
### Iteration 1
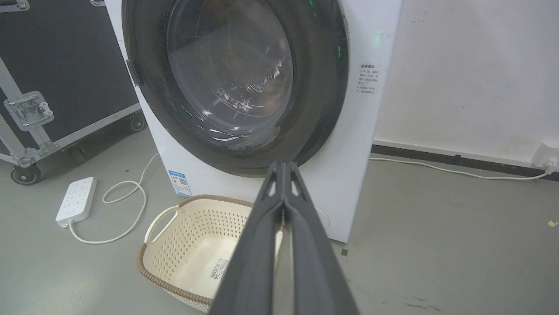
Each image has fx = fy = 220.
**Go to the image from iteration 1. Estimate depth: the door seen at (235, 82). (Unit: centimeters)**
48.0 cm.

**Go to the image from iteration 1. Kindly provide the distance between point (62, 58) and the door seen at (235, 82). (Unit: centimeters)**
90.4 cm.


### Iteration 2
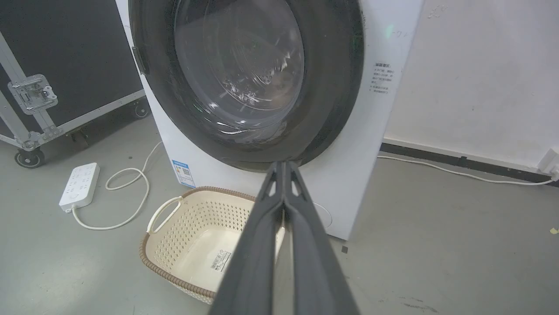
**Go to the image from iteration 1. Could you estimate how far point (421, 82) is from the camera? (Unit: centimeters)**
77.8 cm.

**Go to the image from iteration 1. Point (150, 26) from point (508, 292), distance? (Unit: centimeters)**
102.5 cm.

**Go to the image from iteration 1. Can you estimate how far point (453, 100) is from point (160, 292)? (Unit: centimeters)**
112.0 cm.

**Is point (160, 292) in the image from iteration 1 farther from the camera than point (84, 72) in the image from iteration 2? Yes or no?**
No.

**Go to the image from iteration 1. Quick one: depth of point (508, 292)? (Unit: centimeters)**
47.8 cm.

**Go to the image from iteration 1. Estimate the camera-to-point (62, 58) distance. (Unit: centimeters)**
83.1 cm.

